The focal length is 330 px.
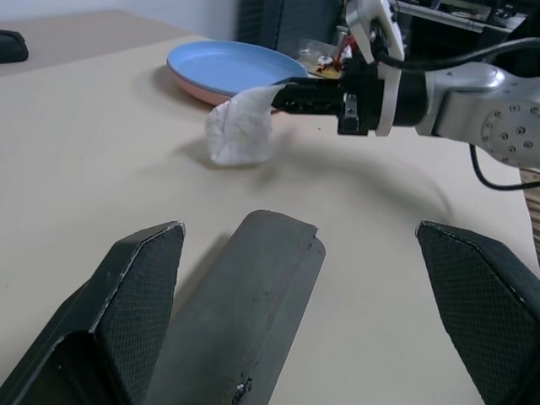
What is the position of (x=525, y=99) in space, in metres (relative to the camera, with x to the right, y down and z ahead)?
(0.184, -0.076, 0.234)

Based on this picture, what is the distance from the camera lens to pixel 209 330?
15.1cm

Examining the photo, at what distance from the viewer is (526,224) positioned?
33.5 cm

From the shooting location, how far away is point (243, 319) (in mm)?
158

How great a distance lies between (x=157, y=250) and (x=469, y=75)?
282mm

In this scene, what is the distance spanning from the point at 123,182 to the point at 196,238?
84mm

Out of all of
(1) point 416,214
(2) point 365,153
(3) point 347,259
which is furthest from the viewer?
(2) point 365,153

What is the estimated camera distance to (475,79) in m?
0.257

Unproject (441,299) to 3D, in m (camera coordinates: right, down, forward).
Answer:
(0.046, 0.025, 0.088)

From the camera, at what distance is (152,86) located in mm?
415

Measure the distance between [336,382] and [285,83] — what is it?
0.225m

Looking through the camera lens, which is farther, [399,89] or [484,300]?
[399,89]

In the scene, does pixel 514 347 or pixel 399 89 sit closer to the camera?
pixel 514 347

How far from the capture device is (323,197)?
0.303 m

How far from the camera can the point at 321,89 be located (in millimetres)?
268

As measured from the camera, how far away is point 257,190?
29.3 centimetres

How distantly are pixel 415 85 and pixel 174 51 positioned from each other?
32.2 cm

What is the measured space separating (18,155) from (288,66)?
359 millimetres

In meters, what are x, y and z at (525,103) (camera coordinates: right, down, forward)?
(0.183, -0.073, 0.233)

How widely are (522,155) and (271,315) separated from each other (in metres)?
0.229

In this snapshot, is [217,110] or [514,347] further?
[217,110]

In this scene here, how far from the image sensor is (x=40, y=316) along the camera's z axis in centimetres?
16.9

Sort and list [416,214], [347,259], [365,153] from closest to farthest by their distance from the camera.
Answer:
1. [347,259]
2. [416,214]
3. [365,153]
